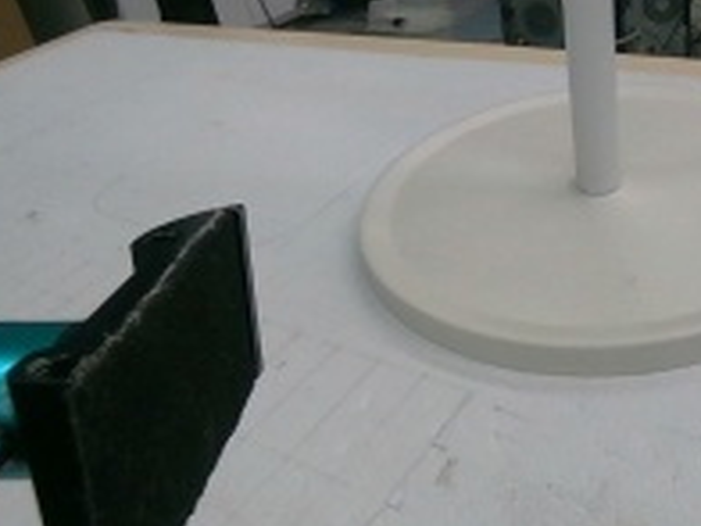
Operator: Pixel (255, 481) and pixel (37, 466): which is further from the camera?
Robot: pixel (255, 481)
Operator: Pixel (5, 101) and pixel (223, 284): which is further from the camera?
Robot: pixel (5, 101)
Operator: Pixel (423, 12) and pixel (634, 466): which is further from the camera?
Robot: pixel (423, 12)
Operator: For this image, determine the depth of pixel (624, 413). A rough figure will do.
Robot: about 229 mm
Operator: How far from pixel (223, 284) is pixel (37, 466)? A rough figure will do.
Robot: about 30 mm
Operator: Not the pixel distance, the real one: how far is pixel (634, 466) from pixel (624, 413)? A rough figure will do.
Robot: about 21 mm
